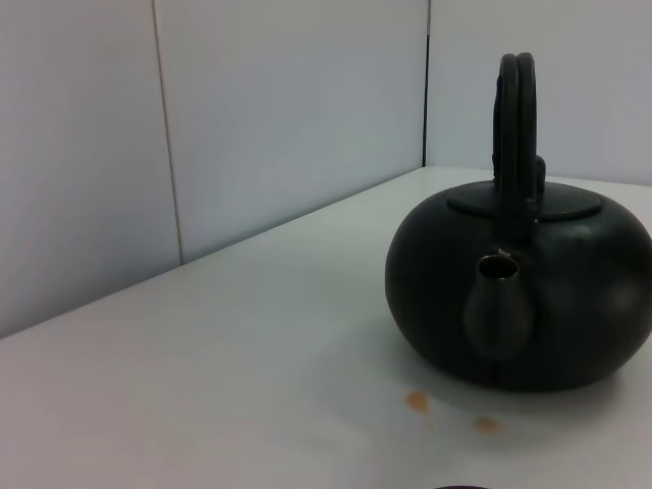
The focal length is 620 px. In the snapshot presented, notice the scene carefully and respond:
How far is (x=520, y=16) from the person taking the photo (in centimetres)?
69.0

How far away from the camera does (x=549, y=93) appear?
2.296ft

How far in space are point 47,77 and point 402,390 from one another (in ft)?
0.940

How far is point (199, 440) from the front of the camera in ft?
0.931

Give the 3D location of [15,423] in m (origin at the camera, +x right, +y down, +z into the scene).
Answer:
(-0.147, 0.085, 0.303)

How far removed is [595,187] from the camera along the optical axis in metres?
0.673

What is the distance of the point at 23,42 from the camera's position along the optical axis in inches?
14.73

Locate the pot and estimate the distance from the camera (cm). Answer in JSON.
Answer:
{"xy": [529, 296], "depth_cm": 27.0}

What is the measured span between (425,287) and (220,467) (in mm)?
124

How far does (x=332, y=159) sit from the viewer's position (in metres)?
0.647

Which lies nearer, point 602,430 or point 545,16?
point 602,430

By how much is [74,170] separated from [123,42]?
0.094 metres

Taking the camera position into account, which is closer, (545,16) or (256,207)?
(256,207)

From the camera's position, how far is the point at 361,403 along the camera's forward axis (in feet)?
1.003

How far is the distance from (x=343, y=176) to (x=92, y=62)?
1.032 feet

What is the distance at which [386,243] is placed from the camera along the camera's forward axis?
0.529 meters

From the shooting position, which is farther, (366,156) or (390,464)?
(366,156)

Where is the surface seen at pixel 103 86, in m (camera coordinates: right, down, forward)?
(-0.145, -0.109, 0.422)
